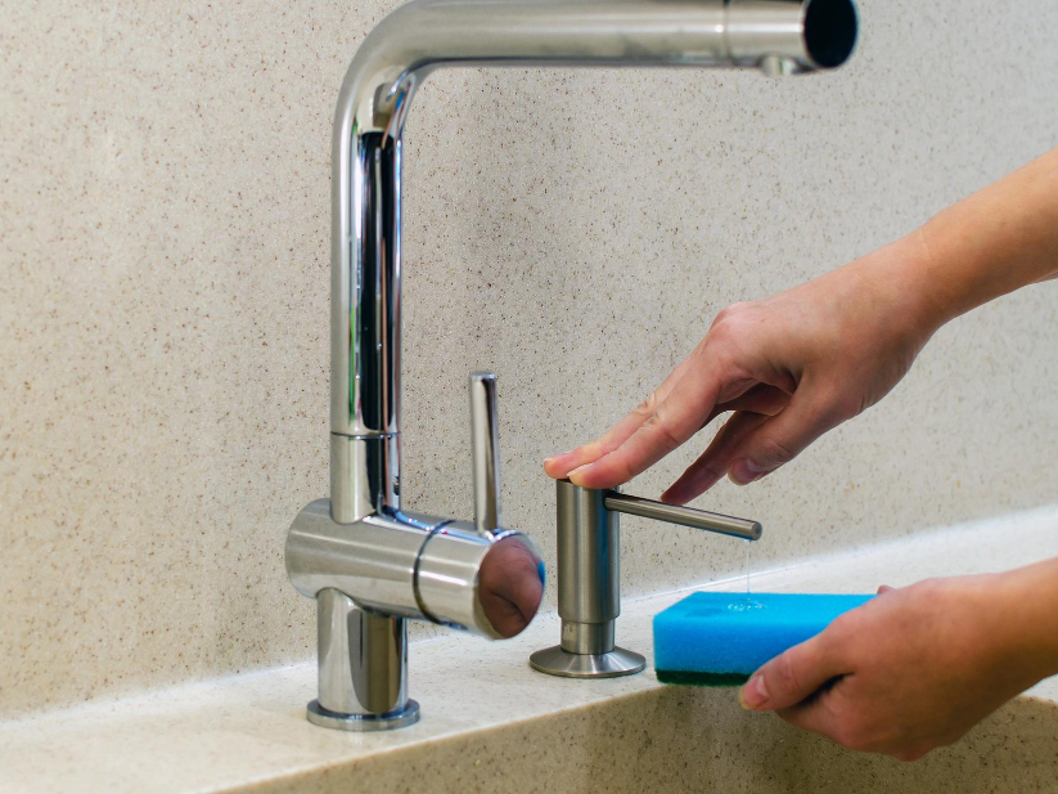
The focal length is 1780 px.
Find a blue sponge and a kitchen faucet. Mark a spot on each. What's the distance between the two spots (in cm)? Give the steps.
Blue sponge: at (737, 632), depth ≈ 73.0 cm
Kitchen faucet: at (368, 148), depth ≈ 69.1 cm
Offset in the image plane ≈ 24.5 cm
Depth offset = 73.0 − 69.1 = 3.9 cm
Straight-line distance = √(offset in the image plane² + depth offset²) = √(24.5² + 3.9²) = 24.8 cm
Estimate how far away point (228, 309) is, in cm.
75.8
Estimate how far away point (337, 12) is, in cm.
78.2
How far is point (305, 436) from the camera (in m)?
0.782
